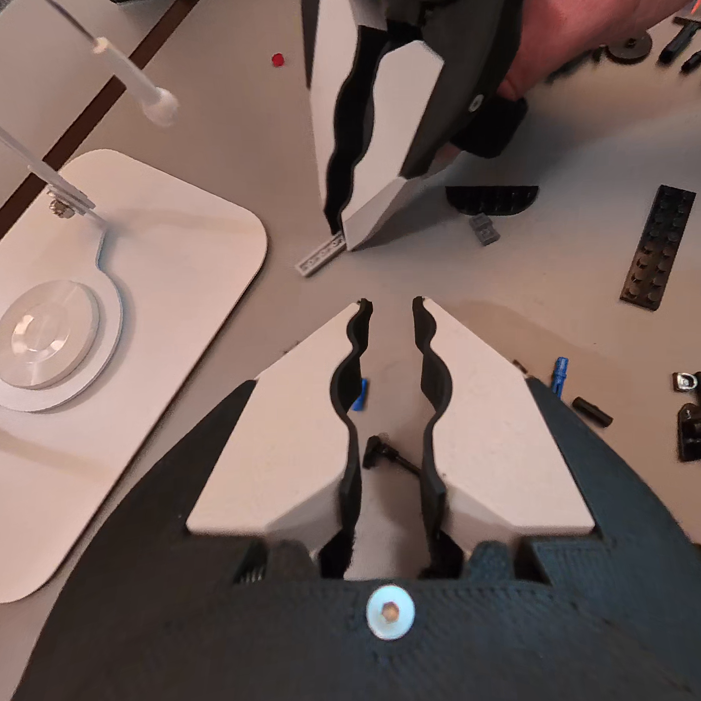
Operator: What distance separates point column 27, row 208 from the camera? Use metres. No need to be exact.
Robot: 0.28 m
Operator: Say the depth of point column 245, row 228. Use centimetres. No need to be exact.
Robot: 23 cm
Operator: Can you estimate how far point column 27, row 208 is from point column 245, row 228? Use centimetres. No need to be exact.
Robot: 16 cm
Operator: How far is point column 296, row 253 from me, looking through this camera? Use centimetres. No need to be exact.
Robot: 22 cm
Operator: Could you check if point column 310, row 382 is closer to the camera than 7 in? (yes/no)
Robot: Yes
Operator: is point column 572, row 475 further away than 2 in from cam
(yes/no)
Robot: Yes
